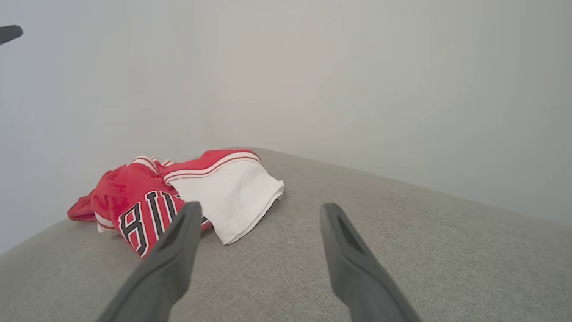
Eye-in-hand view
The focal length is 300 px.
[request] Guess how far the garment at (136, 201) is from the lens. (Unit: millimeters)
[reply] 322mm
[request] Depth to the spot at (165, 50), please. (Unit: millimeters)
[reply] 868mm
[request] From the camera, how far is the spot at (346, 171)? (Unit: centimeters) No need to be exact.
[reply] 43cm
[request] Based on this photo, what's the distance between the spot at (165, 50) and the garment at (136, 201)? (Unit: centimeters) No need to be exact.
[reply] 69cm
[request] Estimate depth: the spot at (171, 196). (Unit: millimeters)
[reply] 331mm
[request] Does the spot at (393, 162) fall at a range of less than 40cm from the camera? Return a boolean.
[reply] false
